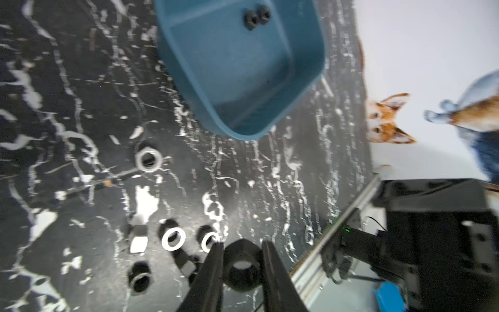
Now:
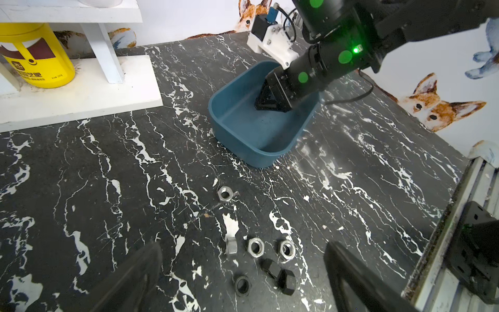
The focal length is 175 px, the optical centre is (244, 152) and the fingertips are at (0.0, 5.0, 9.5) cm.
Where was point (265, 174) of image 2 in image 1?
[217, 142]
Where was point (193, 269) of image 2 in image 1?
[64, 261]
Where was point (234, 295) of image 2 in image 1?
[127, 293]
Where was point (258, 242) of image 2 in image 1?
[180, 232]
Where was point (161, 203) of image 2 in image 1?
[5, 146]
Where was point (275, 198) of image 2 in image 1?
[217, 176]
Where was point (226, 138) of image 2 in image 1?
[171, 66]
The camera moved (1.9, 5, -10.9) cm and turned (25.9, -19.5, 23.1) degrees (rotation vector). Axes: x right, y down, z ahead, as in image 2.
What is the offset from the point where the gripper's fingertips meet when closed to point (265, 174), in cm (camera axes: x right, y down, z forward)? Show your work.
In image 1: (217, 142)
Lens distortion: small
Corrected for the turn = (217, 142) rotated by (-25.9, 19.5, -23.1) degrees = (292, 224)
Parallax in y = 224 - 174 = 50 px
Pixels from centre = 224 - 152 = 72 px
Depth = (focal length * move down - pixels from centre * move ahead) / parallax = (175 * 5 - 72 * (-10.9)) / 50 = (875 - (-784.8)) / 50 = 1659.8 / 50 = 33.2 cm
Right of the camera: about 4.1 cm
Down from the camera: about 4.0 cm
From the fingertips = (right, down, depth) - fingertips = (4.1, 4.0, 33.2) - (0.0, 5.0, 9.5) = (4.1, -1.0, 23.7) cm
Between the fingers? no
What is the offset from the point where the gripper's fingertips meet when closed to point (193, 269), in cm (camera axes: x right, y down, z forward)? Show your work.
In image 1: (64, 261)
Lens distortion: small
Corrected for the turn = (64, 261) rotated by (-25.9, 19.5, -23.1) degrees = (176, 449)
Parallax in y = 449 - 269 = 180 px
Pixels from centre = 449 - 152 = 297 px
Depth = (focal length * move down - pixels from centre * move ahead) / parallax = (175 * 5 - 297 * (-10.9)) / 180 = (875 - (-3237.3)) / 180 = 4112.3 / 180 = 22.8 cm
Right of the camera: about -6.7 cm
Down from the camera: about 14.3 cm
From the fingertips = (right, down, depth) - fingertips = (-6.7, 14.3, 22.8) - (0.0, 5.0, 9.5) = (-6.7, 9.3, 13.3) cm
Between the fingers? no
